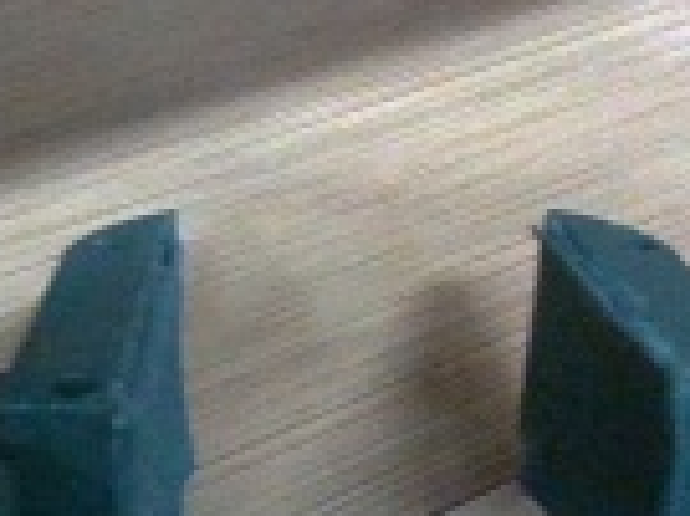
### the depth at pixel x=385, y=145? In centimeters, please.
Close to 13.7 centimeters.

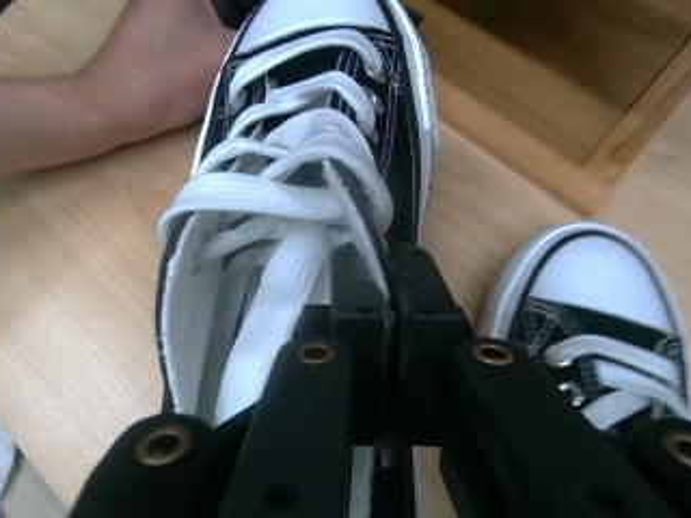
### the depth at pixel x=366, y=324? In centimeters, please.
Close to 8.0 centimeters.

